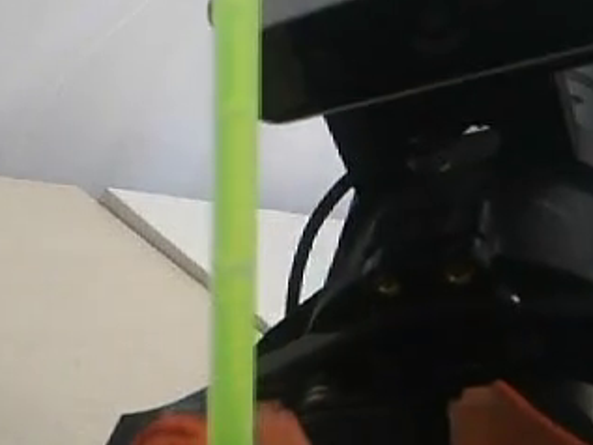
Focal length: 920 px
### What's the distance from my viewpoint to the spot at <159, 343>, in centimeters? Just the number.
78.0

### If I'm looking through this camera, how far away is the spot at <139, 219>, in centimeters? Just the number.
100.6

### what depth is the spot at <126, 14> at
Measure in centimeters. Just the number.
99.0

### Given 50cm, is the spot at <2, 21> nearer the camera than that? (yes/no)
no

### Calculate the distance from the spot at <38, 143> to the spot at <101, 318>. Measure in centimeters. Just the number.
30.4

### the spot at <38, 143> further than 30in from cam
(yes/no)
yes

